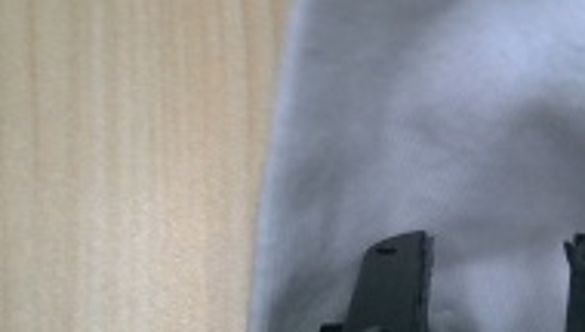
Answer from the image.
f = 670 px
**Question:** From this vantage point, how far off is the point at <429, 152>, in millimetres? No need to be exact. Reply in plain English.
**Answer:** 100 millimeters or so.

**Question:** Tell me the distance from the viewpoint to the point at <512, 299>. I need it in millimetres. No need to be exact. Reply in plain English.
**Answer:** Depth: 94 millimeters.

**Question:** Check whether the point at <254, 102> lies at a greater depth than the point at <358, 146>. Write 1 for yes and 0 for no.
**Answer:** 1

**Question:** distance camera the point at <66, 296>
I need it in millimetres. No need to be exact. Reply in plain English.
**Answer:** Depth: 125 millimeters.

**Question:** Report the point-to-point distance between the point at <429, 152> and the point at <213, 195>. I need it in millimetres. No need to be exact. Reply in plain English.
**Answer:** Straight line: 45 millimeters.

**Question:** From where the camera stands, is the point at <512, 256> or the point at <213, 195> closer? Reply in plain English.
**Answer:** The point at <512, 256> is in front.

